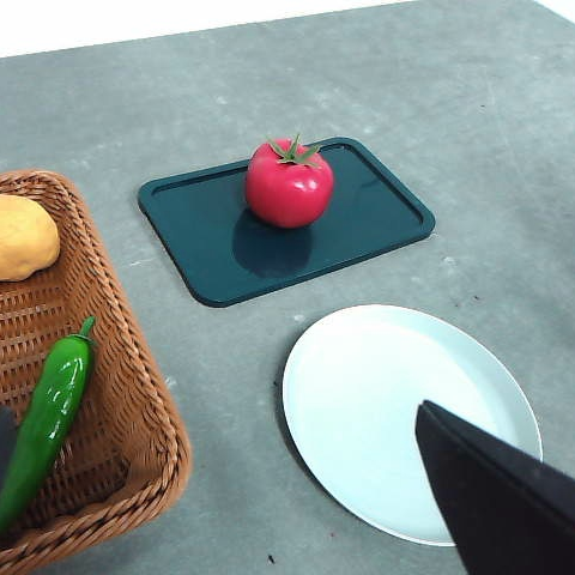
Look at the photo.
If I drag the tomato at pixel x=289, y=179 straight toward the green chili pepper at pixel x=55, y=401, which way does it move in the image, right or left?

Left.

If the green chili pepper at pixel x=55, y=401 and the tomato at pixel x=289, y=179 traded places in a tray, with the tomato at pixel x=289, y=179 moving to where the green chili pepper at pixel x=55, y=401 is, which way in the image would the tomato at pixel x=289, y=179 move, left or right?

Left.

